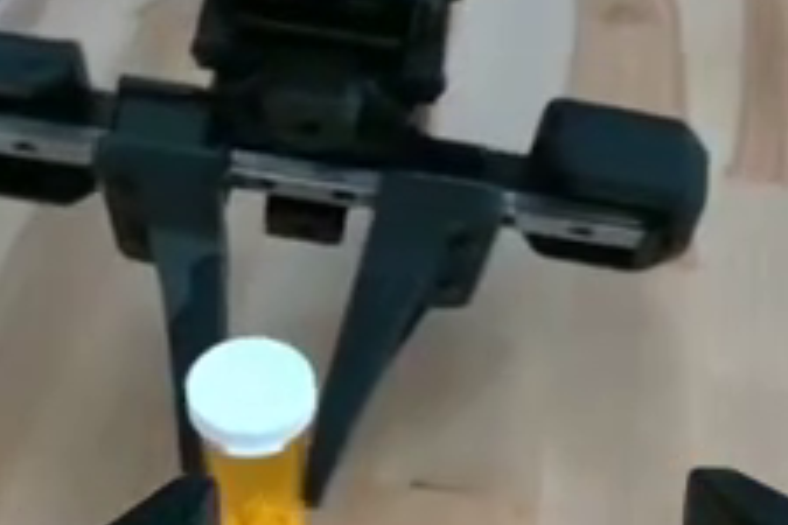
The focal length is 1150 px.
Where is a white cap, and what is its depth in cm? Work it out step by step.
Pixel: (253, 393)
Edges: (187, 397), (316, 397)
Apparent span = 316 − 187 = 129 px
Physical span ≈ 2.5 cm
Depth = focal length × physical span / apparent span = 1150 × 2.5 / 129 = 22.3 cm
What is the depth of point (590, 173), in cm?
25.6
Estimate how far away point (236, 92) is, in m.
0.266
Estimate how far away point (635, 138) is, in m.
0.260
